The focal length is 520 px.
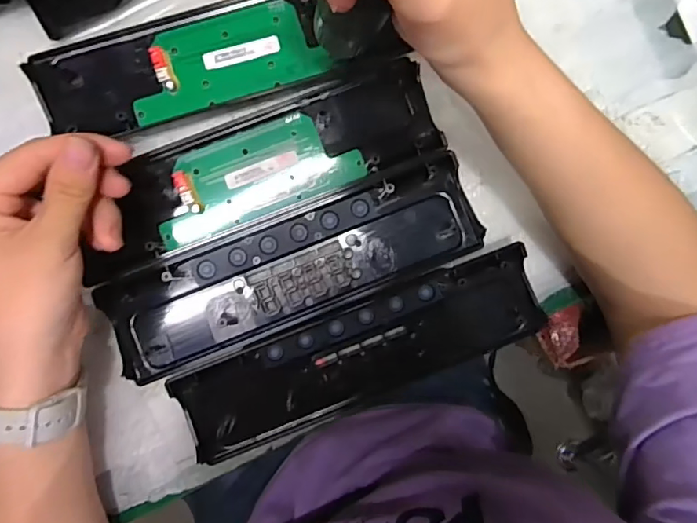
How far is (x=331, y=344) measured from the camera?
352 mm

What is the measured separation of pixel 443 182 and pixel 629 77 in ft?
0.510

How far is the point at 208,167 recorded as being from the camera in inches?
13.22

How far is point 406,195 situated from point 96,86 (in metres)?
0.213

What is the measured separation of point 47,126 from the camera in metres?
0.330

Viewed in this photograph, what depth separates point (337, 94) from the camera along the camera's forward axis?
0.346 meters

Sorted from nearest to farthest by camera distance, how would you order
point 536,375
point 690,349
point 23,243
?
point 23,243, point 690,349, point 536,375

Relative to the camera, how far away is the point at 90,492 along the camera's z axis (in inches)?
12.44

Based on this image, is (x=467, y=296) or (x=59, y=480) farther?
(x=467, y=296)

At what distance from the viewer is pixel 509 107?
0.228 metres

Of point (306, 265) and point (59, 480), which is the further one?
point (306, 265)

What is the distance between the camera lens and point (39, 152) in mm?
249

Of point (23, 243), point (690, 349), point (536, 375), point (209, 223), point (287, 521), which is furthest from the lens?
point (536, 375)

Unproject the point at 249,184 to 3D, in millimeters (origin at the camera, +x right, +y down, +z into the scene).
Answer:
(-64, -51, 341)

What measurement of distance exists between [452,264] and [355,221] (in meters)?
0.072

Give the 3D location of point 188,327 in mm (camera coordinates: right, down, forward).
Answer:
(-106, 44, 345)

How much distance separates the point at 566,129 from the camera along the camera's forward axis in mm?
241

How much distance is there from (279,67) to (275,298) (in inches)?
5.94

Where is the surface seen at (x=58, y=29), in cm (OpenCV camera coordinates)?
(-18.5, -14.8, 33.3)

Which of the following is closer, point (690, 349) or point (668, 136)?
point (690, 349)

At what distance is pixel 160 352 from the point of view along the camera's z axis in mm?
341

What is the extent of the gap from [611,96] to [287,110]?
0.740 feet

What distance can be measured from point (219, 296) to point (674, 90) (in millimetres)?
344
